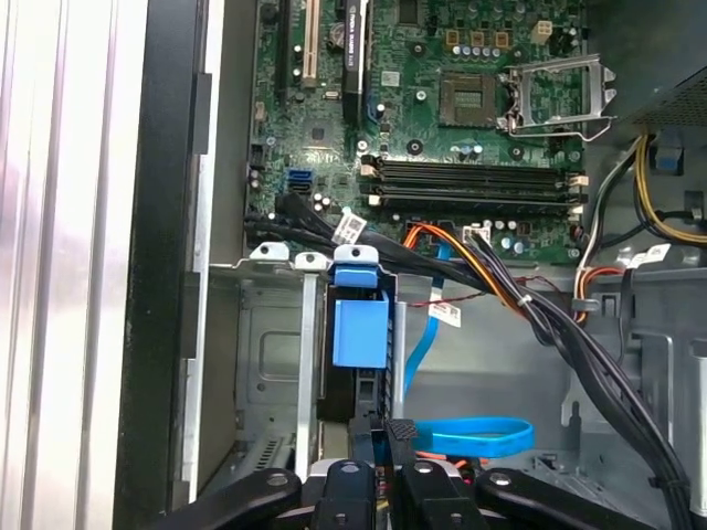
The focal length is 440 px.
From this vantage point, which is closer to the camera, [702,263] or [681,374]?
[681,374]

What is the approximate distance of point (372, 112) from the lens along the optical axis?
0.318 m

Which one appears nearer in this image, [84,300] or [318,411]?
[318,411]

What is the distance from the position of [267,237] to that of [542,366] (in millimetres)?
226

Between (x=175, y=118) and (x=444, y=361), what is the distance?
25.1 centimetres

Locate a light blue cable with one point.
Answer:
(475, 436)

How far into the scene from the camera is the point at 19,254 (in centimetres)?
32.8

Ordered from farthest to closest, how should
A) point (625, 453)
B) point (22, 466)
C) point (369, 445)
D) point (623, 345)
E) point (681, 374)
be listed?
point (22, 466) > point (625, 453) > point (623, 345) > point (681, 374) > point (369, 445)

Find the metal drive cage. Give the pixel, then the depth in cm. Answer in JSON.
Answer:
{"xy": [307, 364], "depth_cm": 17.4}

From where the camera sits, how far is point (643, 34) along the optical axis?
0.885 ft

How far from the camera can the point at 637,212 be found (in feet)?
0.975

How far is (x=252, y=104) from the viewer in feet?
1.045

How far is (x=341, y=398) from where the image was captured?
0.577ft

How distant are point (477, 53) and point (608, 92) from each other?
94 millimetres

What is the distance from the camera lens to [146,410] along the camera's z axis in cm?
15.3

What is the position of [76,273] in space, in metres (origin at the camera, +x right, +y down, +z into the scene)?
(-0.208, 0.001, 0.328)

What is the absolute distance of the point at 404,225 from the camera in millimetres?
314

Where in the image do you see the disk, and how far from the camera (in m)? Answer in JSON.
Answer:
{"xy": [361, 332], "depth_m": 0.172}

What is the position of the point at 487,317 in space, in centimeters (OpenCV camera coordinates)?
(10.4, 3.5, 33.4)

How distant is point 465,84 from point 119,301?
1.000 feet
